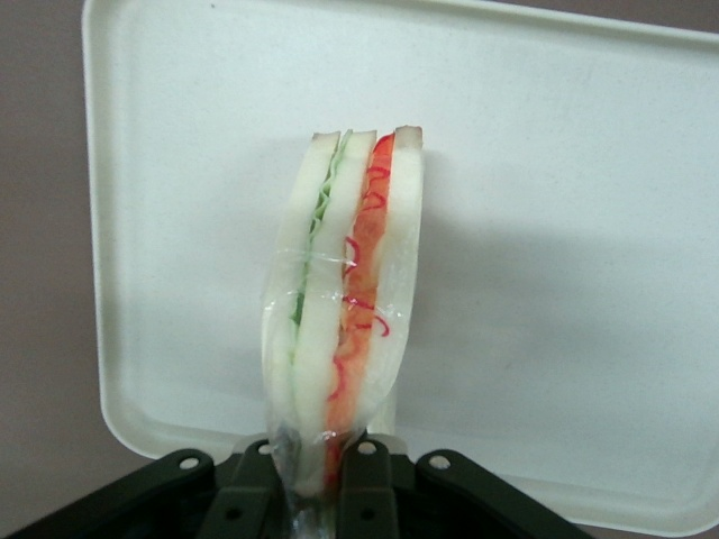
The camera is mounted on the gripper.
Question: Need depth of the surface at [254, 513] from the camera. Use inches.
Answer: 3.4 in

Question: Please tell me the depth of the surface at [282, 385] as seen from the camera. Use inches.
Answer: 4.9 in

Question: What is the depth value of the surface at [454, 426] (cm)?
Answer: 25.9 cm

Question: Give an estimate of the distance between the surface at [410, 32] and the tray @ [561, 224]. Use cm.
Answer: 11.8 cm

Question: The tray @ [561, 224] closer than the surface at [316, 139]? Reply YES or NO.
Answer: NO

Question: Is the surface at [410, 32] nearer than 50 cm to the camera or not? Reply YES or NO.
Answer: YES

